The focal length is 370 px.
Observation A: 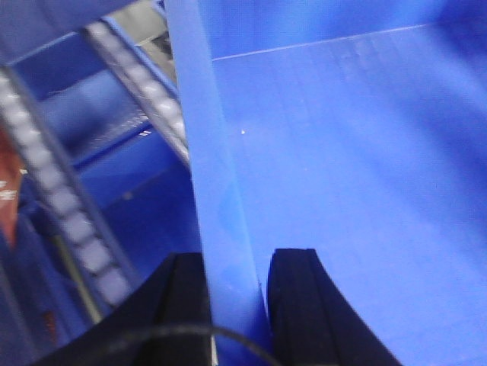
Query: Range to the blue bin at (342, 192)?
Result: 294 millimeters
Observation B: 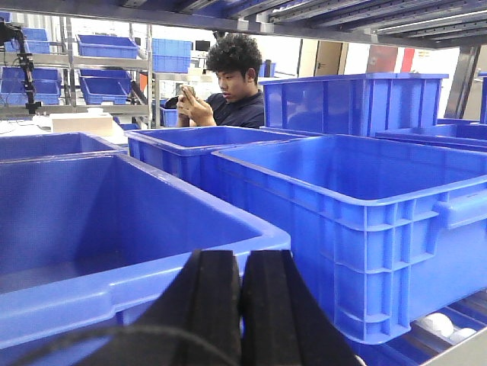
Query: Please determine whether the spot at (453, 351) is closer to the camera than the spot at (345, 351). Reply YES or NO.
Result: NO
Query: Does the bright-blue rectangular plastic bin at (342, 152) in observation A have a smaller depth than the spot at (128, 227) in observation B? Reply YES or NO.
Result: YES
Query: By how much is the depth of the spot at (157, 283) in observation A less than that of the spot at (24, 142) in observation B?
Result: 726 millimeters
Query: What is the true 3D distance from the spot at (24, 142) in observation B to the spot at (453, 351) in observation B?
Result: 843 millimeters
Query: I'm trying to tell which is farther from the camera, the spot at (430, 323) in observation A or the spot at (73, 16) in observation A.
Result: the spot at (73, 16) in observation A
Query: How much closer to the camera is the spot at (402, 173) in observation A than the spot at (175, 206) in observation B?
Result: 118 millimeters
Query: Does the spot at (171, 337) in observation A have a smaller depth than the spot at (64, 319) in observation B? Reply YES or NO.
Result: YES
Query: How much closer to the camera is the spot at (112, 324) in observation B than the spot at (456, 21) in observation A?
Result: 173 millimeters
